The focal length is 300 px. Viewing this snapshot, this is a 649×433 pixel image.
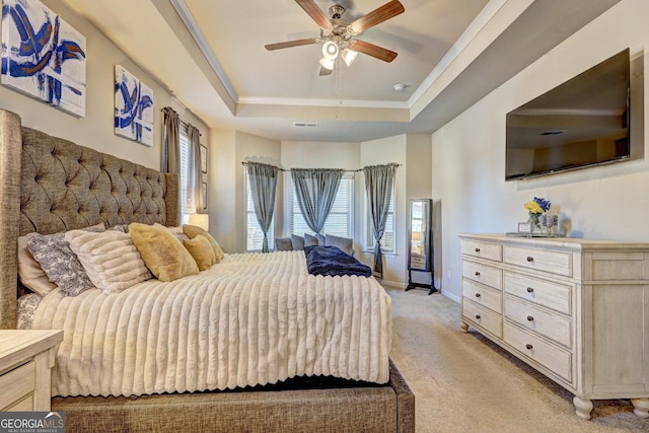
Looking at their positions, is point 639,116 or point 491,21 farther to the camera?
point 491,21

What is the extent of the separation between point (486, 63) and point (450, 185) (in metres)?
2.03

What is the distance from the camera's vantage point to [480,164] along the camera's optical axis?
3771 millimetres

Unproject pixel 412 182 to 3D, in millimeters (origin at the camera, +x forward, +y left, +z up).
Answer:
(5188, -1525, 599)

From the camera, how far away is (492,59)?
2.75 meters

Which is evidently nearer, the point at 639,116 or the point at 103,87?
the point at 639,116

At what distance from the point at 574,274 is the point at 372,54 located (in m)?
2.24

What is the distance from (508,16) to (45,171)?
3.27 meters

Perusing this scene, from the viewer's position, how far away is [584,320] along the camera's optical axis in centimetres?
181

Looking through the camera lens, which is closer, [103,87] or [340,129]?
[103,87]

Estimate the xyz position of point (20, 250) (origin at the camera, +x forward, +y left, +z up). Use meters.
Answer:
(1.47, 1.50, -0.17)

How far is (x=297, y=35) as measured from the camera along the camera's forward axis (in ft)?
9.41

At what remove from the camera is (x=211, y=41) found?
9.50 feet

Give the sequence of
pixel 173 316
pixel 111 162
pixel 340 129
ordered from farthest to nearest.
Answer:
pixel 340 129 > pixel 111 162 > pixel 173 316

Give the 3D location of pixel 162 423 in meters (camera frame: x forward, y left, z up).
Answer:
(1.38, 0.75, -0.96)

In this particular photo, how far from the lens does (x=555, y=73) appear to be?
2.61 metres

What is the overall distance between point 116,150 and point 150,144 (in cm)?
50

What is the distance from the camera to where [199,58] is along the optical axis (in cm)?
287

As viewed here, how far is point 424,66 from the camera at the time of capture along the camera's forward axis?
337 centimetres

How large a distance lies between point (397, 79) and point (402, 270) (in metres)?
3.11

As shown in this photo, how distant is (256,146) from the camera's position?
5270 mm

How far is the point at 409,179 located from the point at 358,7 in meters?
3.17

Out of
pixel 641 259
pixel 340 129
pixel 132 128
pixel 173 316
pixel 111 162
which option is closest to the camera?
pixel 173 316
